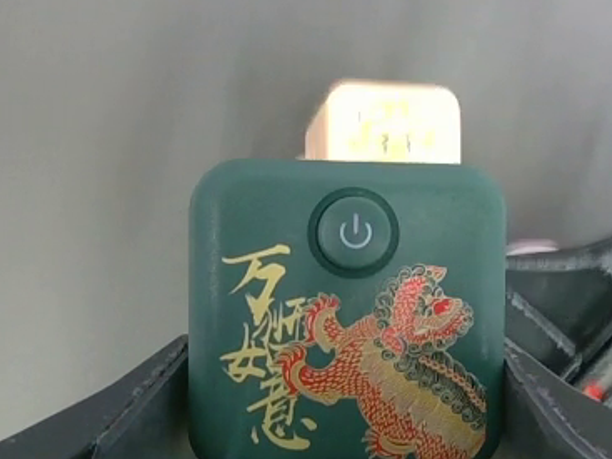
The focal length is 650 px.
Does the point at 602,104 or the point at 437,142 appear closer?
the point at 437,142

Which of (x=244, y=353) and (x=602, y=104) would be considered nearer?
(x=244, y=353)

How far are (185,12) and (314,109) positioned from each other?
0.271 ft

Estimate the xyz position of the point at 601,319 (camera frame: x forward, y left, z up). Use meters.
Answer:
(0.272, -0.127, -0.039)

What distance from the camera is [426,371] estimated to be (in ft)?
0.369

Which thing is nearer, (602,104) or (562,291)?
(562,291)

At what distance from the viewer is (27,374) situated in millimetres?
316

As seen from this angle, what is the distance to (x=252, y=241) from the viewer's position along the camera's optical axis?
113 millimetres

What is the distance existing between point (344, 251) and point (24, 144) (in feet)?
0.860

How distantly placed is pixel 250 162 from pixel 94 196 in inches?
9.16

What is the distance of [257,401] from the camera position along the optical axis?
11.2cm

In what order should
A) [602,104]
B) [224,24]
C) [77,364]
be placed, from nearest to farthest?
[77,364] → [224,24] → [602,104]

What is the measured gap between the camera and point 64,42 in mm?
335

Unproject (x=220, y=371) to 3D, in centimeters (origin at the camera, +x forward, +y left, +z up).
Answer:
(11.3, 1.5, -2.5)

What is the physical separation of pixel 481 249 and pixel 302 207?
33mm

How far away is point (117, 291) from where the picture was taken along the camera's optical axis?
1.072 feet

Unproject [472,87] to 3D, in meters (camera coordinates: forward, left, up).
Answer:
(0.371, -0.095, 0.080)

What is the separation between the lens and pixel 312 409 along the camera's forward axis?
11.2cm

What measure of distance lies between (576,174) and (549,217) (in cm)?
3.2

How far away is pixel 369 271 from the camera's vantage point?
113 millimetres

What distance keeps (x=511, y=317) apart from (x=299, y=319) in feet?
0.661

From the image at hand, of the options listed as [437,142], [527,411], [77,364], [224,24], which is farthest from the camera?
[224,24]

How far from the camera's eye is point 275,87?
1.153 feet
